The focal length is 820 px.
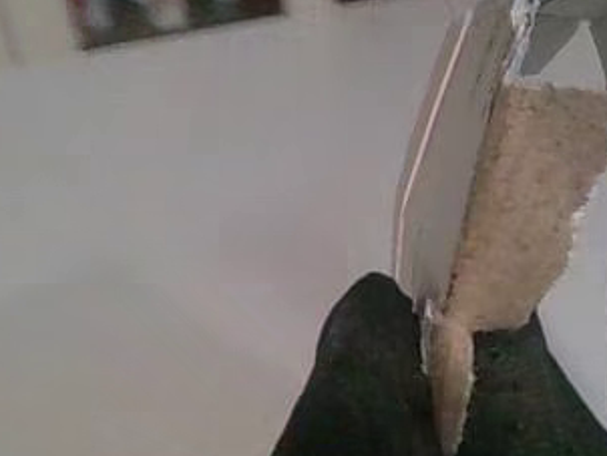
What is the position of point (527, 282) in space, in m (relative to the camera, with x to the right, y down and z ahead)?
(0.021, 0.005, 0.077)

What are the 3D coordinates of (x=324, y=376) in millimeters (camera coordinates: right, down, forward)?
(2, 14, 74)

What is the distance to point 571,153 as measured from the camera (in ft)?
0.25

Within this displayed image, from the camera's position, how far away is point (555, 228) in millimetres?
77

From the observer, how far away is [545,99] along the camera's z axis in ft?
0.25

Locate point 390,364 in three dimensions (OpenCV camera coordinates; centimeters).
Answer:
(0.8, 1.3, 7.3)

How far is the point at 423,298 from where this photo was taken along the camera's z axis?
0.08 metres

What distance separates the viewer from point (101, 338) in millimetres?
240

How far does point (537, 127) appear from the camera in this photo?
0.245 ft

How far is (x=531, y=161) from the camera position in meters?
0.07

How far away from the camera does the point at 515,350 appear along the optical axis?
7.4 cm

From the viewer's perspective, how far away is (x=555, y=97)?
76 millimetres

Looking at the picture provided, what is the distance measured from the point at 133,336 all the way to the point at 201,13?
76.4cm
